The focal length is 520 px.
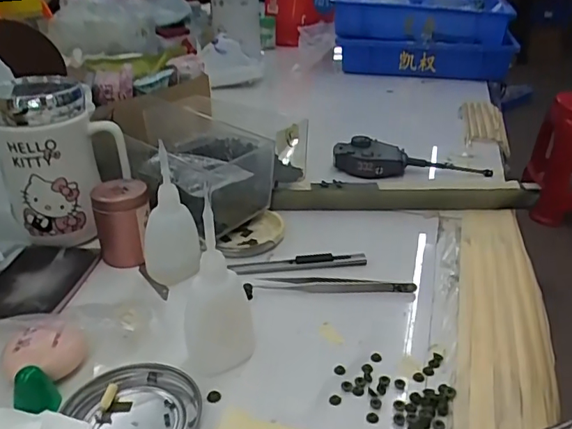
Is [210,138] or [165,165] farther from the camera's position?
[210,138]

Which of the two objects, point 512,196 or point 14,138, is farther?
point 512,196

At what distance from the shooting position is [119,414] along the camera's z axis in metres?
0.312

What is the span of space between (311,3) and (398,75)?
357mm

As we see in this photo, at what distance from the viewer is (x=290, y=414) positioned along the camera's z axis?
311 mm

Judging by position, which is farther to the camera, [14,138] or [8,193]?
[8,193]

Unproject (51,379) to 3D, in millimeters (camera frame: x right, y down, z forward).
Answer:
(-144, 102, 327)

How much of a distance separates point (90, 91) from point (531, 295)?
1.593 ft

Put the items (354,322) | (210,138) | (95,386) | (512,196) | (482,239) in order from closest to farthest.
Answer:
(95,386)
(354,322)
(482,239)
(512,196)
(210,138)

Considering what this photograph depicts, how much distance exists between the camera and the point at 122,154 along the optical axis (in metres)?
0.475

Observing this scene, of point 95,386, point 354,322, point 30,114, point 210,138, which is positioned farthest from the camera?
point 210,138

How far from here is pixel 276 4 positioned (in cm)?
130.1

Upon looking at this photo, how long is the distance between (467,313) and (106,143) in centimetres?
33.8

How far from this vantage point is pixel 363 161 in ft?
1.956

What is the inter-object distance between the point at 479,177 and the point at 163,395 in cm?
46.0

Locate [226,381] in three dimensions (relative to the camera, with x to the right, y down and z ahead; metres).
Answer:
(-0.038, 0.106, 0.331)

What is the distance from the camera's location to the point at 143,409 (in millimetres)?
312

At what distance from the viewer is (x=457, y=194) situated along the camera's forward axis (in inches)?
20.58

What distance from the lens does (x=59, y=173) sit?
0.443m

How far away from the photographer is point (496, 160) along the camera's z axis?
66.1 cm

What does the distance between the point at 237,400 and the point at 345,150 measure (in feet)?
1.213

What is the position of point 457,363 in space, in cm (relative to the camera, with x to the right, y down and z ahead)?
(11.4, 9.9, 33.8)

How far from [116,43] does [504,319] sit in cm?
66.2
